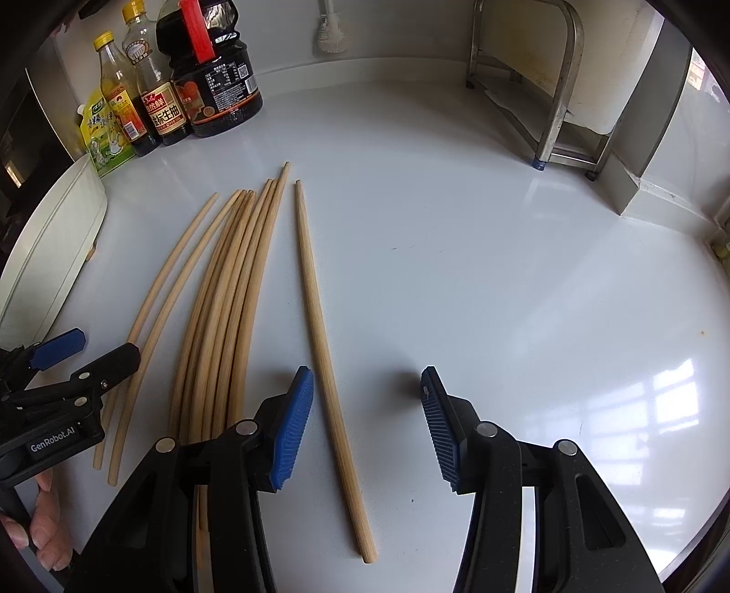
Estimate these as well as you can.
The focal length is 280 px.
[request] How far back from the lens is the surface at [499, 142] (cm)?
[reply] 21.2
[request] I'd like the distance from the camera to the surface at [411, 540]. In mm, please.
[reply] 93
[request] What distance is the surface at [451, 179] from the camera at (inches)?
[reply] 7.3
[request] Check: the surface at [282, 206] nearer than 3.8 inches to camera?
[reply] No.
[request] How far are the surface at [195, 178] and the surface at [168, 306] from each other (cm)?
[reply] 14.9
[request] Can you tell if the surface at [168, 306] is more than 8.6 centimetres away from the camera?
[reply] Yes.
